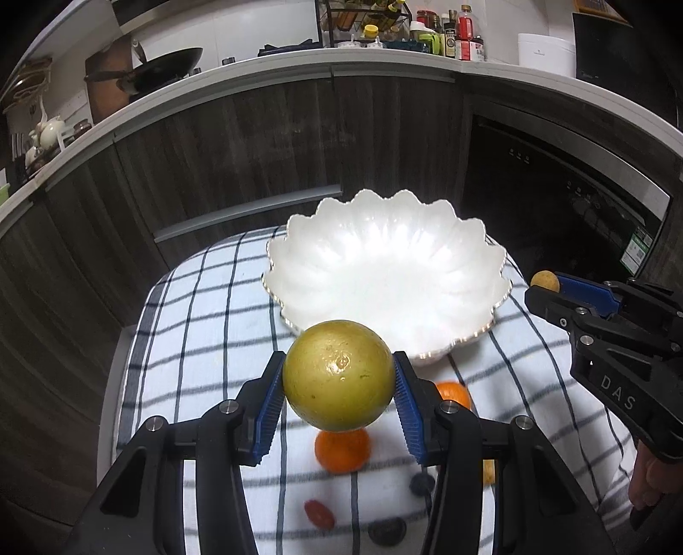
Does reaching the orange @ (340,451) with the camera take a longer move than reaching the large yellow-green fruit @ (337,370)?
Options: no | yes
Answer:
yes
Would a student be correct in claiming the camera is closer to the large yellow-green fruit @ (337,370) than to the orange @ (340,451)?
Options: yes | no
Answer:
yes
